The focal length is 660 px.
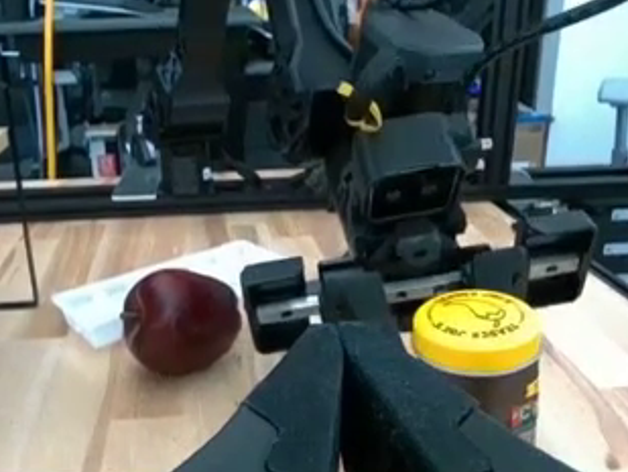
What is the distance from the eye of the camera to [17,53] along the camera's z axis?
1119 millimetres

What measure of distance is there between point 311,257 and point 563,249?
0.325 meters

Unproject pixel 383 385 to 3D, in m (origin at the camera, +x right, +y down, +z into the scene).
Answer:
(0.008, 0.018, 0.080)

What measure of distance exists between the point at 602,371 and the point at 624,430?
0.063m

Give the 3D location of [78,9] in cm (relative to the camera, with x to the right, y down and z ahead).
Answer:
(-42.8, -41.0, 115.8)

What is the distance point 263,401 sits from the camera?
0.243 ft

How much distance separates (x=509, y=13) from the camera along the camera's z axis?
71.9cm

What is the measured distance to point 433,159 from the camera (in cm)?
32.0

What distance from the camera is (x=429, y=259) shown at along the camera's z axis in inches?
13.60

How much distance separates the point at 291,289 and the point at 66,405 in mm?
189

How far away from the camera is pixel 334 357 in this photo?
0.291 ft

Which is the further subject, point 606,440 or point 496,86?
point 496,86

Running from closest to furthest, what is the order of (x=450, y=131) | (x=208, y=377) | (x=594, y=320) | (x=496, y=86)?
(x=450, y=131)
(x=208, y=377)
(x=594, y=320)
(x=496, y=86)

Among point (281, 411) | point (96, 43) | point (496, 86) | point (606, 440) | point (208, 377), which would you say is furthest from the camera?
point (96, 43)

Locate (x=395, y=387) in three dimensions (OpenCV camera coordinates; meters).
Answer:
(0.009, 0.018, 0.079)

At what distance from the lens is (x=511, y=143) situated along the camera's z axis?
0.774 meters

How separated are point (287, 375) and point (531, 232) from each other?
286 millimetres

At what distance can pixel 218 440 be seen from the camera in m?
0.065

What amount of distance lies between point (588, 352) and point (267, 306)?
0.876ft

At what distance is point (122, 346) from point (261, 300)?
193 mm

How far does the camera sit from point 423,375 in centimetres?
8.3

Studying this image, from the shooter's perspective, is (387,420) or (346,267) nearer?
(387,420)
